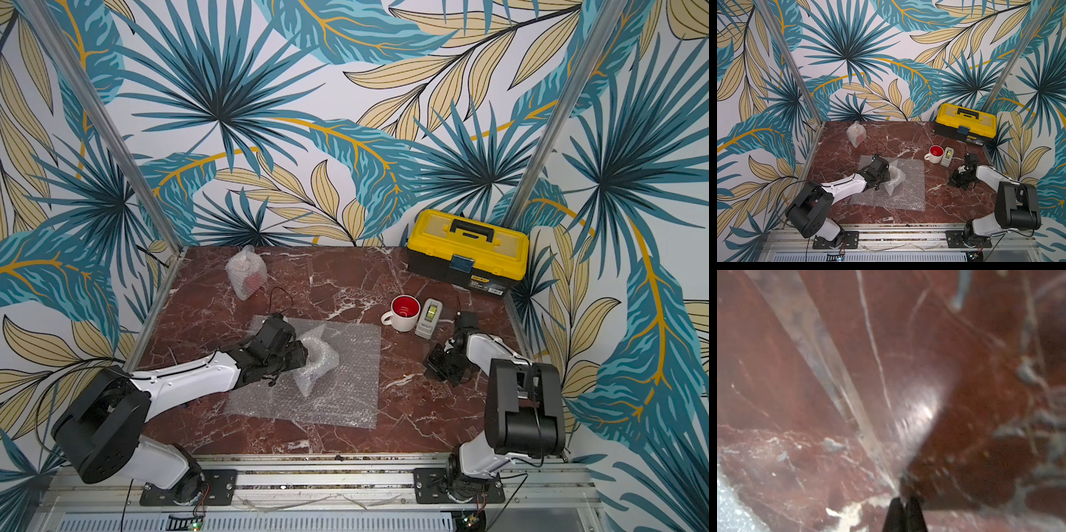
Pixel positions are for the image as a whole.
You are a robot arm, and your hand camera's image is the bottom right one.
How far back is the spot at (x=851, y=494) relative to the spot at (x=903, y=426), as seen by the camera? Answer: The spot at (x=851, y=494) is 4.0 centimetres farther back.
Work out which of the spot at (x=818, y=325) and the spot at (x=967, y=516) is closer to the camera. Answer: The spot at (x=818, y=325) is nearer.
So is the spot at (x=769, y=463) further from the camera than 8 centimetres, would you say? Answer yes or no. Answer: Yes.
